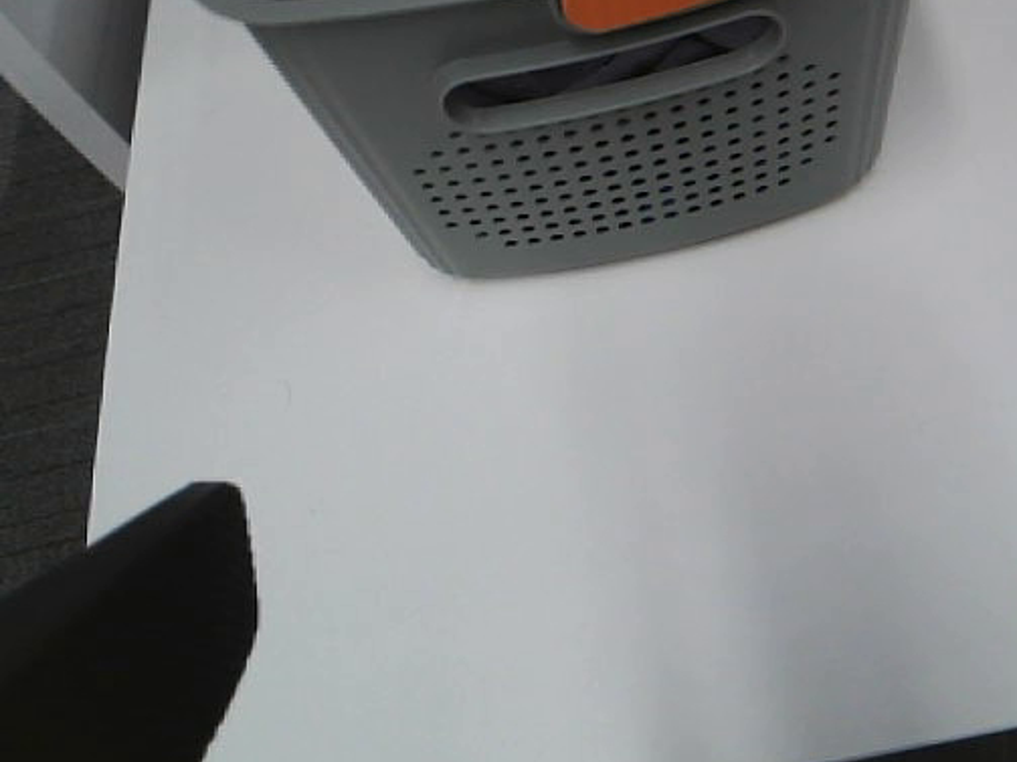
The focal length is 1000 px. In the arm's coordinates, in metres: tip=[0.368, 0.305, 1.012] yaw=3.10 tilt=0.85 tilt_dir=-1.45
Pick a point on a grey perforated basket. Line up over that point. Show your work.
Grey perforated basket: pixel (724, 144)
Spot straight below the gripper: (763, 721)
Error right in the image: about -0.001 m
Error up in the image: about 0.206 m
Image right, in the arm's axes = (cos(yaw), sin(yaw)) = (cos(3.10), sin(3.10)) = (-0.999, 0.042)
Image up, in the arm's axes = (-sin(yaw), cos(yaw)) = (-0.042, -0.999)
Move = error right * image right + error up * image up = -0.001 * (-0.999, 0.042) + 0.206 * (-0.042, -0.999) = (-0.008, -0.206) m
Goal = tip + move = (0.368, 0.305) + (-0.008, -0.206) = (0.360, 0.099) m
Distance to move = sqrt((-0.008)^2 + (-0.206)^2) = 0.206 m
Already lined up (within 0.02 m)? 0.206 >= 0.02, so no
